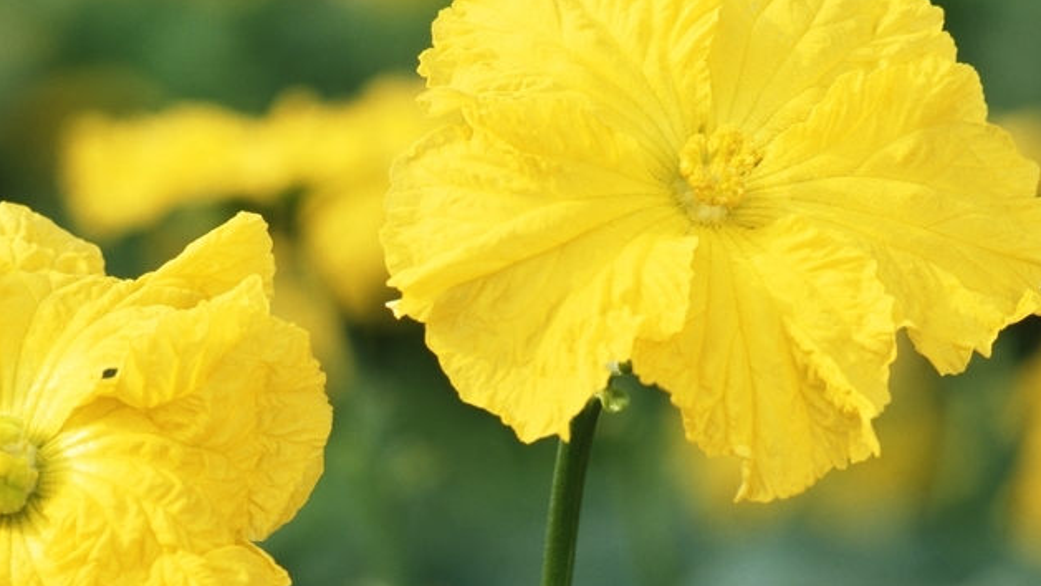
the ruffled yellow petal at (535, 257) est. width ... 0.04 m.
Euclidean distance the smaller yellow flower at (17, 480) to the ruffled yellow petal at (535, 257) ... 0.07 m.
